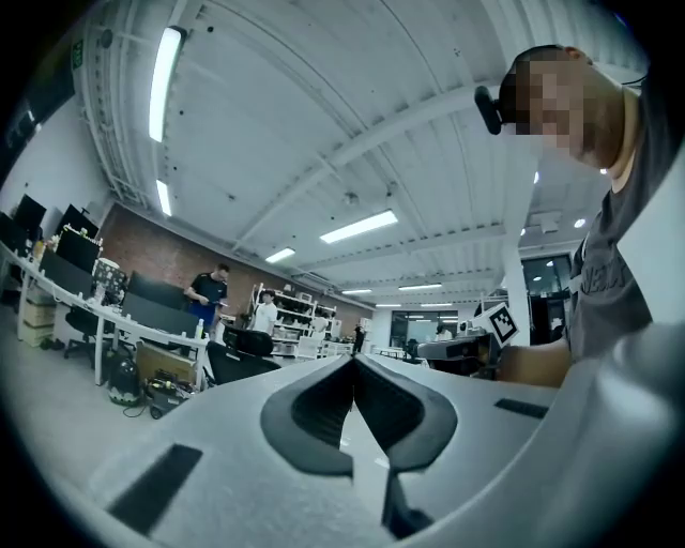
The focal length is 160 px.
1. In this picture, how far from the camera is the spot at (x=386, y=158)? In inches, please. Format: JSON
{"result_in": 57.2}
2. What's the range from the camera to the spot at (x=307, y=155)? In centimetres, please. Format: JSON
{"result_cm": 157.4}
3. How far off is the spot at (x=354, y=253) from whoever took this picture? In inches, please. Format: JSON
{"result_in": 146.4}
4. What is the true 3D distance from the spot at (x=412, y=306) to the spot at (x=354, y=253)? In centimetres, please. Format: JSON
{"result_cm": 259.4}
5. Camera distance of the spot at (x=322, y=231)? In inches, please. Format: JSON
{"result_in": 120.6}
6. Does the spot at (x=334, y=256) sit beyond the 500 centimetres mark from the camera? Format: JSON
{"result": false}
